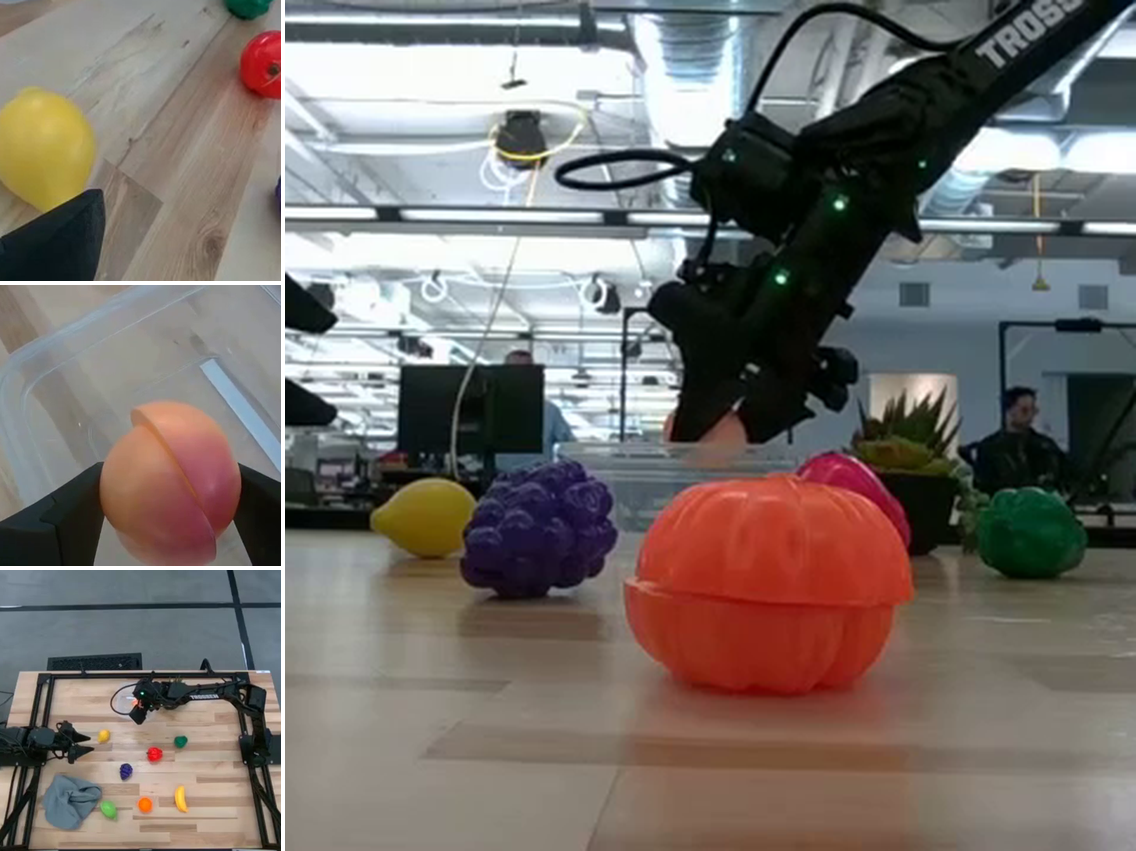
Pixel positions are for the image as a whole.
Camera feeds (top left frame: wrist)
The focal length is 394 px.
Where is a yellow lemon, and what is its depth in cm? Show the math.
Position in the image: (41, 147)
Endpoints: (5, 186), (80, 110)
Apparent size = √((80 − 5)² + (186 − 110)²) = 107 px
Real size ≈ 4.4 cm
Depth = focal length × real size / apparent size = 394 × 4.4 / 107 = 16.2 cm
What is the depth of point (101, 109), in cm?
23.5
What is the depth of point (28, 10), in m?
0.251
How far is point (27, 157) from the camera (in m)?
0.152
